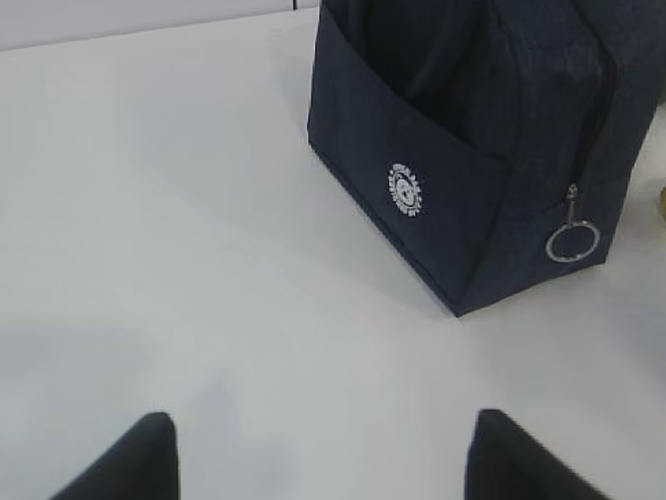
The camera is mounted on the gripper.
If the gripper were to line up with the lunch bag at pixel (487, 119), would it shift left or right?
Right.
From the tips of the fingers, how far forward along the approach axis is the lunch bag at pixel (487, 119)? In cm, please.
26.2 cm.
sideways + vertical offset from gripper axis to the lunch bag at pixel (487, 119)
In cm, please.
Right: 9.0 cm; up: 2.5 cm.
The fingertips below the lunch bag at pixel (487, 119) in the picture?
Yes.
